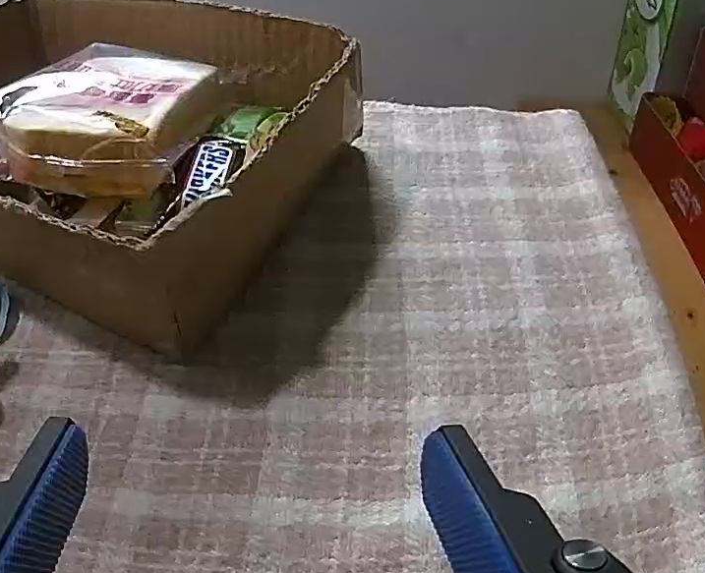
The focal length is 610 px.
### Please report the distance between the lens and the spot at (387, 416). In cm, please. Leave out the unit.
21.0

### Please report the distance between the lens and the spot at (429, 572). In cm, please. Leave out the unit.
16.9

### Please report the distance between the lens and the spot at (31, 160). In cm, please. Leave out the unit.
22.8

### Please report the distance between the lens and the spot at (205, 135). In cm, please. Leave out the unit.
27.9

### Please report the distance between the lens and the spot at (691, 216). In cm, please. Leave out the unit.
60.5

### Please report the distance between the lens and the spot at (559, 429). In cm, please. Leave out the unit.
20.5

